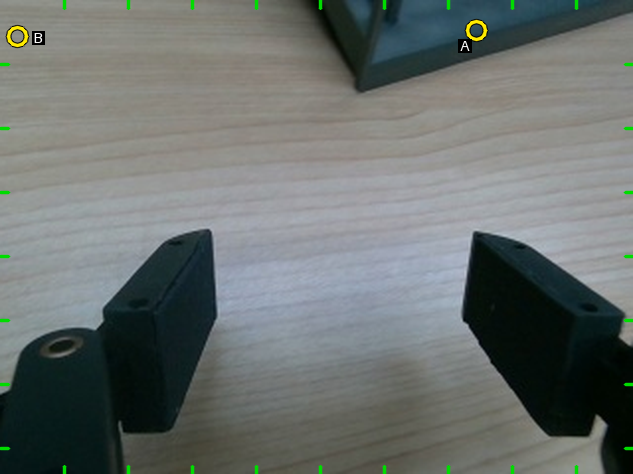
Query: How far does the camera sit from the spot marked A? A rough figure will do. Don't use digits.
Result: Eighteen centimetres.
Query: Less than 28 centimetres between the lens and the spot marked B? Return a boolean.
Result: True
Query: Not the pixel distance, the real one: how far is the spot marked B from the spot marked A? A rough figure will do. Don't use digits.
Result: Nineteen centimetres.
